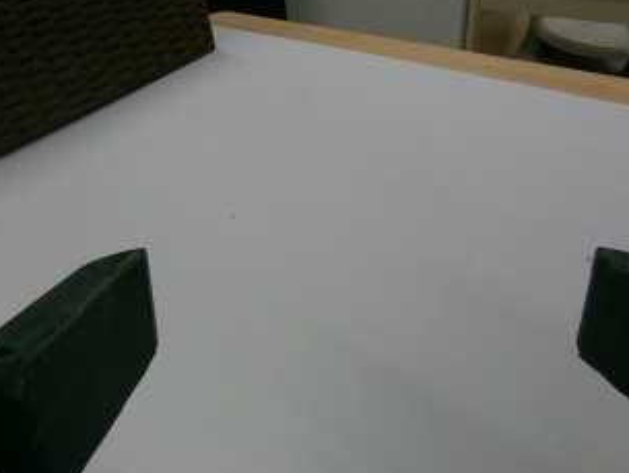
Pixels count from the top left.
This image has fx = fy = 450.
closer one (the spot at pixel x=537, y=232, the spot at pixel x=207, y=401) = the spot at pixel x=207, y=401
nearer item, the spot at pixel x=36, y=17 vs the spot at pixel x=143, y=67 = the spot at pixel x=36, y=17
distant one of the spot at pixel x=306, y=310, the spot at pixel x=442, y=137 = the spot at pixel x=442, y=137
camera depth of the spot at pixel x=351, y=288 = 9.9 in
